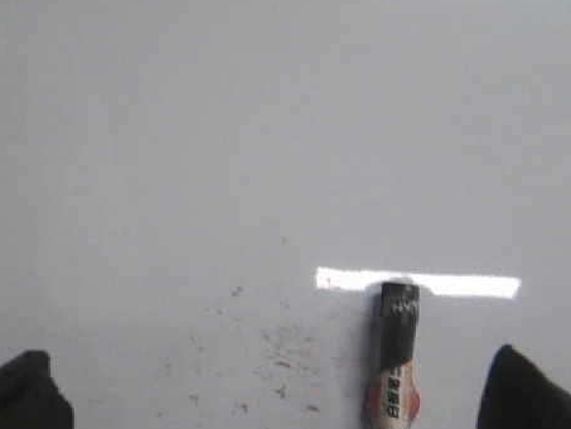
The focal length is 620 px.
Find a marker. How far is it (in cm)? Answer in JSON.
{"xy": [393, 399], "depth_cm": 33.5}
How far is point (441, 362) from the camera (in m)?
0.37
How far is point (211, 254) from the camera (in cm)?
36.7
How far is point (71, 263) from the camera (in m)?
0.37
